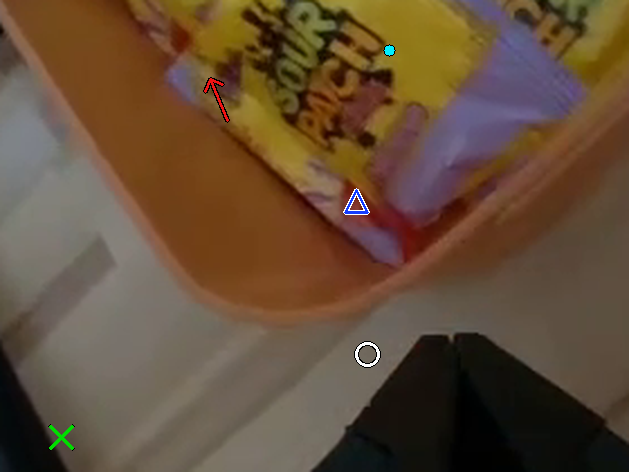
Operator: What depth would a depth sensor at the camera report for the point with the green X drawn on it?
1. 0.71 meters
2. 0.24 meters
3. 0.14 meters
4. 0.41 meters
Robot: 2. 0.24 meters
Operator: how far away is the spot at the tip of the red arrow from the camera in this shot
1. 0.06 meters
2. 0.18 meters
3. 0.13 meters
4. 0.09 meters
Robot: 2. 0.18 meters
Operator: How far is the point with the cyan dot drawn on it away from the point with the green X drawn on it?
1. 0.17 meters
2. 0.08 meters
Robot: 1. 0.17 meters
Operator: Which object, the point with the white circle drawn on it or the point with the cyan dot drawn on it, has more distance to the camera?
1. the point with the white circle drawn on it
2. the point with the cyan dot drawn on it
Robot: 1. the point with the white circle drawn on it
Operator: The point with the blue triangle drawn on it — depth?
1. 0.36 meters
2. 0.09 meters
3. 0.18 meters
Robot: 3. 0.18 meters
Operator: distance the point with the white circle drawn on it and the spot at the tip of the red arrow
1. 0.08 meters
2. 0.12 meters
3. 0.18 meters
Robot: 1. 0.08 meters
